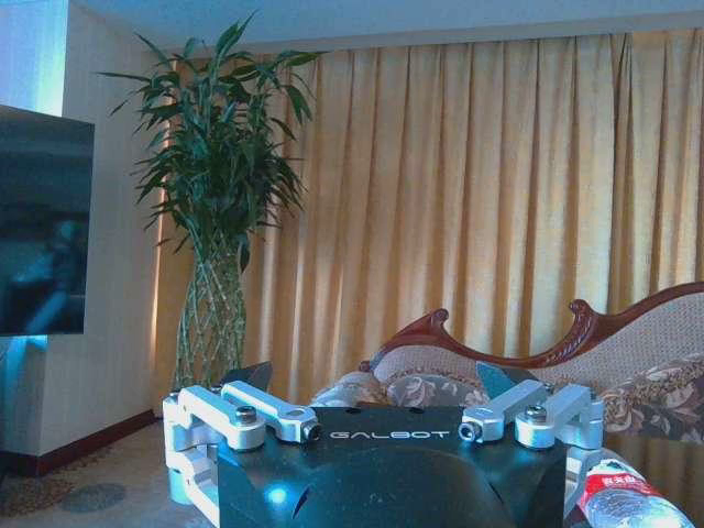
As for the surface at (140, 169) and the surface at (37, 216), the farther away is the surface at (140, 169).
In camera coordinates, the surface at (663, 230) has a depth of 2.21 metres.
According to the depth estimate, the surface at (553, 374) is 1.71 metres from the camera.
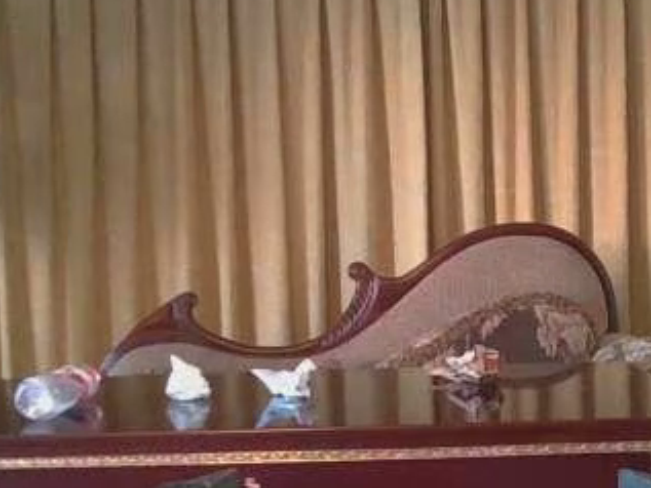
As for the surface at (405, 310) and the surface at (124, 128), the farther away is the surface at (124, 128).
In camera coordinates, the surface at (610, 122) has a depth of 3.06 metres.
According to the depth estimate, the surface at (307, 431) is 0.98 metres from the camera.
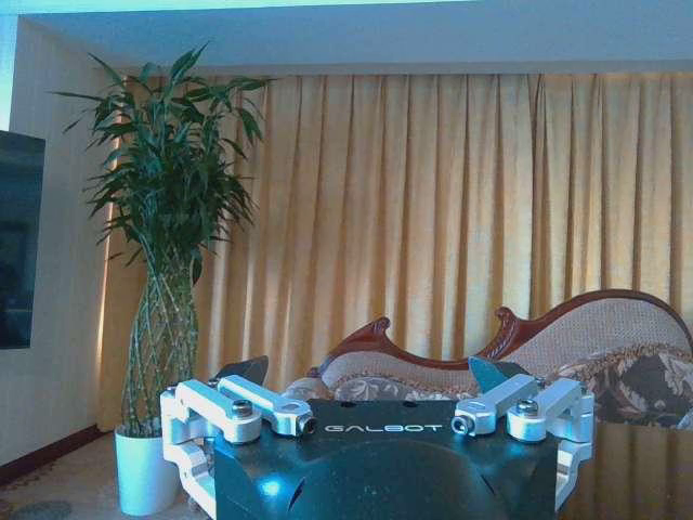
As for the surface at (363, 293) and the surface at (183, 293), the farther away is the surface at (363, 293).
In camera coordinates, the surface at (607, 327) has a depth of 1.86 metres.
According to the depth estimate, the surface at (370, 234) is 2.59 metres from the camera.
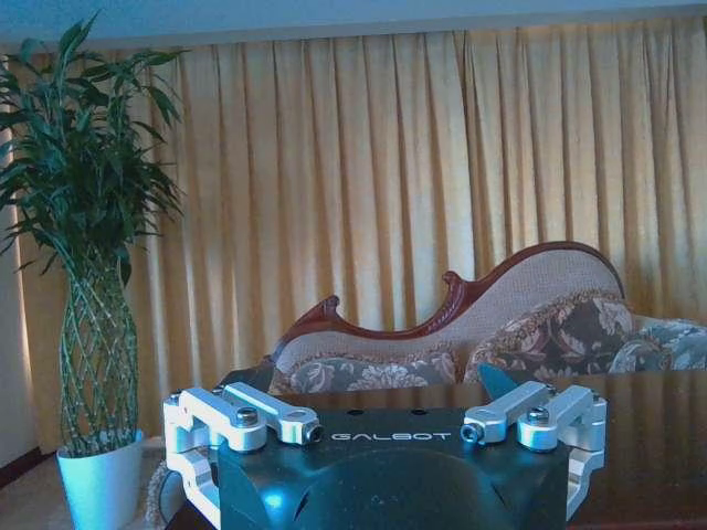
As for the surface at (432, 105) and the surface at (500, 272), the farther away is the surface at (432, 105).
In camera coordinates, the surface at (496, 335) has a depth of 1.84 metres.
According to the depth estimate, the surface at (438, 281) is 2.55 metres from the camera.
